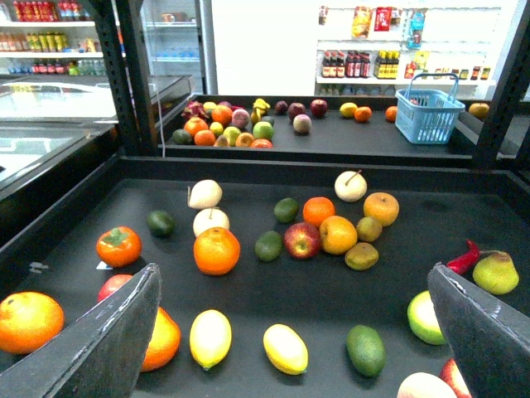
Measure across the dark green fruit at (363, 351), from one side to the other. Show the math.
Physical size ~ 5.7 cm
Edges: (350, 358), (383, 343)
Apparent size = sqrt((383 - 350)**2 + (358 - 343)**2) = 36 px
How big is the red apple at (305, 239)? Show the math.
Physical size ~ 8.2 cm
Edges: (284, 244), (320, 237)
Apparent size = sqrt((320 - 284)**2 + (244 - 237)**2) = 37 px
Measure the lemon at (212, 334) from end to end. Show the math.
Physical size ~ 7.6 cm
Edges: (192, 355), (227, 320)
Apparent size = sqrt((227 - 192)**2 + (355 - 320)**2) = 49 px
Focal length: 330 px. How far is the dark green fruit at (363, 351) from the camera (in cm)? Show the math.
Distance = focal length * physical size / apparent size = 330 * 5.7 / 36 = 52.2 cm
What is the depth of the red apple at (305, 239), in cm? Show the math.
Distance = focal length * physical size / apparent size = 330 * 8.2 / 37 = 73.1 cm
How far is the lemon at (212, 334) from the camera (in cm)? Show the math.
Distance = focal length * physical size / apparent size = 330 * 7.6 / 49 = 51.2 cm
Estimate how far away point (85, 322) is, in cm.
7.6
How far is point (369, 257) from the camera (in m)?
0.700
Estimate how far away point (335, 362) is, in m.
0.534
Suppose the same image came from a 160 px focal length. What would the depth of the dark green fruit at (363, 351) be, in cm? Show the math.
Distance = focal length * physical size / apparent size = 160 * 5.7 / 36 = 25.3 cm
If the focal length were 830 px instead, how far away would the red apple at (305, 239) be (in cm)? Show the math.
Distance = focal length * physical size / apparent size = 830 * 8.2 / 37 = 183.9 cm
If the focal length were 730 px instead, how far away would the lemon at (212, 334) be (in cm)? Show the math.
Distance = focal length * physical size / apparent size = 730 * 7.6 / 49 = 113.2 cm
